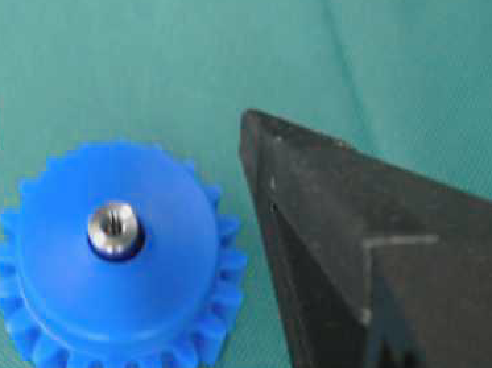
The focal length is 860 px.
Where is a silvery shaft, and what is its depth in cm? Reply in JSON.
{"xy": [114, 228], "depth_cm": 20.0}
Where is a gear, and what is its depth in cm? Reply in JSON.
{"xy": [116, 306], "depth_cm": 19.4}
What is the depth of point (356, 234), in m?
0.107
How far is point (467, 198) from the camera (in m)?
0.109
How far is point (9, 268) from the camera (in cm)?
21.4
